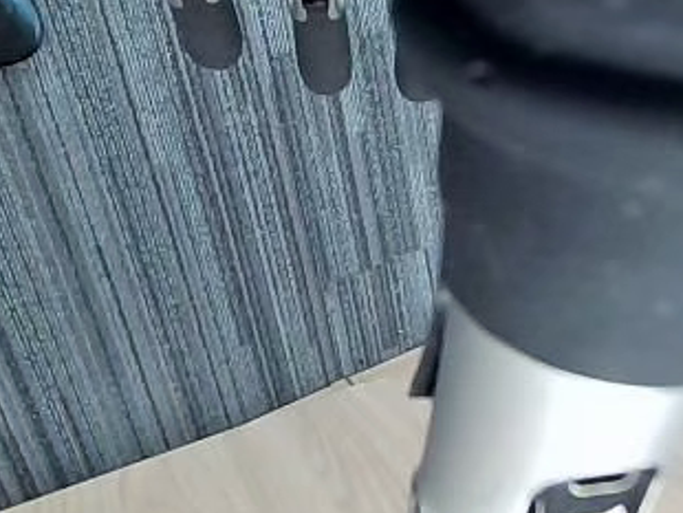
Operator: From the camera's viewpoint, is the spot at pixel x=313, y=34 closer in than the spot at pixel x=657, y=511?
1. Yes
2. No
Robot: 1
Operator: What's the distance from my viewpoint to the spot at pixel x=269, y=370?
1. 15.6 inches
2. 4.7 inches
3. 28.5 inches
4. 8.5 inches
Robot: 3
Operator: For this image, is the spot at pixel x=523, y=214 less than 5 inches away from the camera?
1. Yes
2. No
Robot: 1
Operator: How do the spot at pixel x=56, y=128 and the spot at pixel x=221, y=452 compare, which is closer to the camera?
1. the spot at pixel x=221, y=452
2. the spot at pixel x=56, y=128
Robot: 2
Operator: The spot at pixel x=523, y=214 from the spot at pixel x=56, y=128, distance?
1. 6.3 inches
2. 23.0 inches
3. 12.0 inches
Robot: 2
Operator: Could you tell me how far apart the spot at pixel x=221, y=452 and the spot at pixel x=313, y=34 really are?
1. 12.1 inches
2. 23.6 inches
Robot: 2
